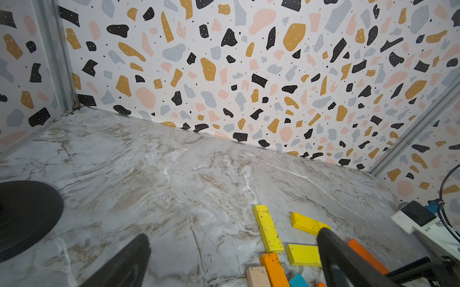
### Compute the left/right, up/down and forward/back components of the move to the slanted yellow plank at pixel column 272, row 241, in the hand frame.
8.2 cm right, then 18.6 cm down, then 12.9 cm forward

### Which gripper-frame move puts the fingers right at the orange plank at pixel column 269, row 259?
7.0 cm right, then 18.6 cm down, then 9.9 cm forward

